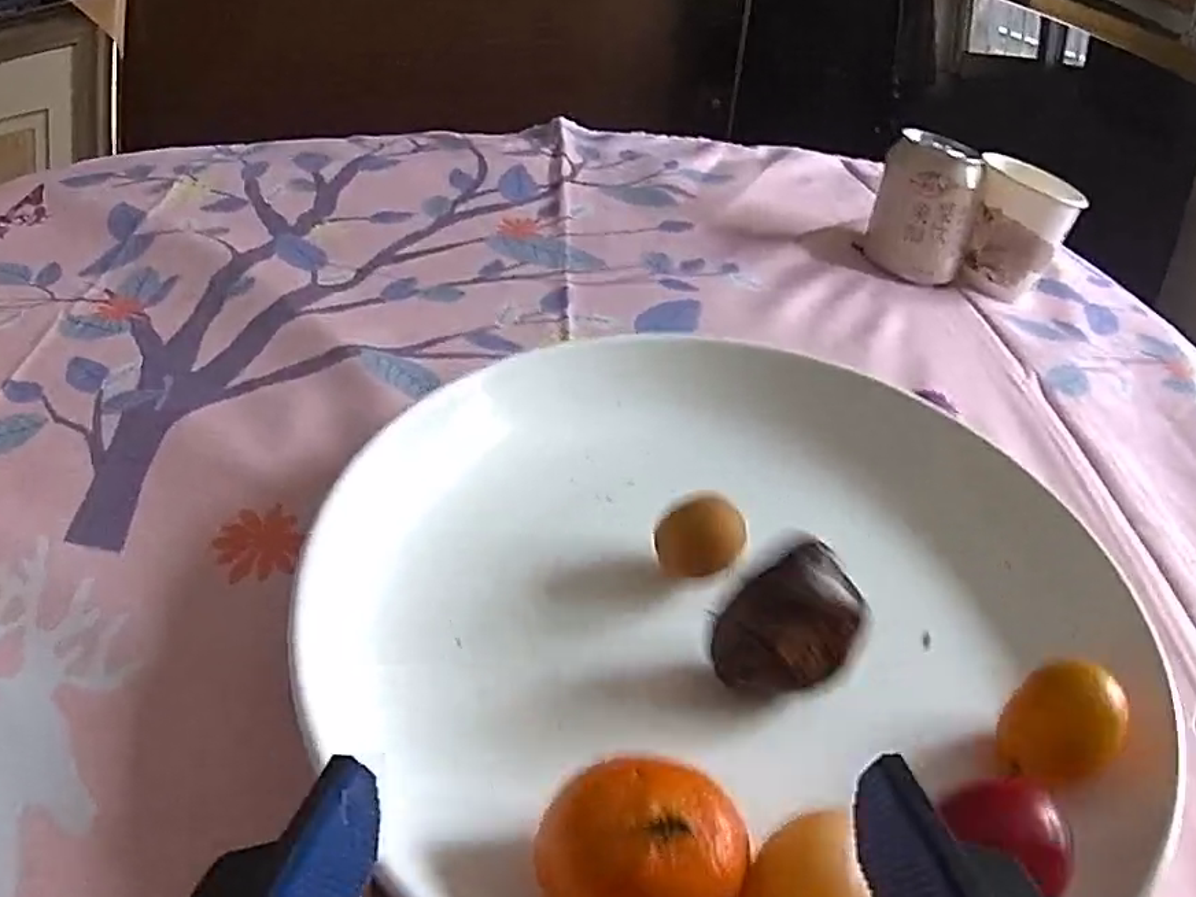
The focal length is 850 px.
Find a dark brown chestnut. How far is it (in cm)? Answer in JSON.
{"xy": [786, 634], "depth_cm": 21.6}
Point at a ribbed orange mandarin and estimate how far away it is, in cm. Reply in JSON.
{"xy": [642, 860], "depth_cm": 15.4}
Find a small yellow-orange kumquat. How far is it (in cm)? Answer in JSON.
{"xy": [1063, 723], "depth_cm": 20.3}
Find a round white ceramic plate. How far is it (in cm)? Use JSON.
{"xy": [491, 480], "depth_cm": 26.9}
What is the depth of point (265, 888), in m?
0.081
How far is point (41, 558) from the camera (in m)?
0.235
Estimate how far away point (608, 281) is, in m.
0.429
